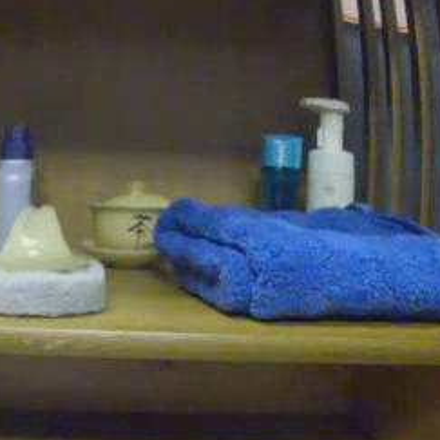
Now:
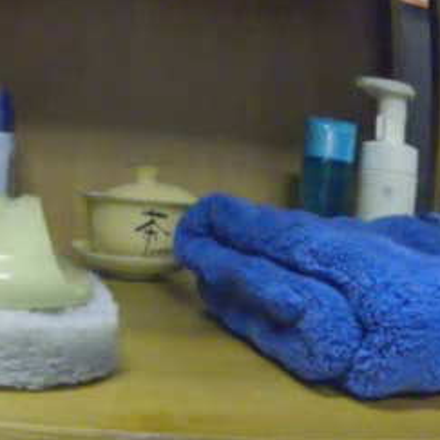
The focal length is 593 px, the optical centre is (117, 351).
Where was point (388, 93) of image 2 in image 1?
[326, 109]
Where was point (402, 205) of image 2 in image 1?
[339, 200]
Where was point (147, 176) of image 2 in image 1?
[136, 188]
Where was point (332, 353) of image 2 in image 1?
[236, 291]
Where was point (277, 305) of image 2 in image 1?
[207, 267]
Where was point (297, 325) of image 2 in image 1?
[218, 277]
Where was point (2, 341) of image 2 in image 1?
[34, 288]
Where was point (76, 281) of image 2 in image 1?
[80, 258]
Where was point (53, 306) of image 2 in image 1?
[64, 269]
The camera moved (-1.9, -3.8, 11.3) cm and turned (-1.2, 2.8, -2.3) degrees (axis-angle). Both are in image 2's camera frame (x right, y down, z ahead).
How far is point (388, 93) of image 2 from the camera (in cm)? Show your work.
Same point in image 1: (326, 109)
Lens distortion: too large to triangulate
Estimated depth ≈ 34.6 cm
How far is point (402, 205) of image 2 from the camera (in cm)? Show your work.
Same point in image 1: (339, 200)
Lens distortion: too large to triangulate
Estimated depth ≈ 36.1 cm
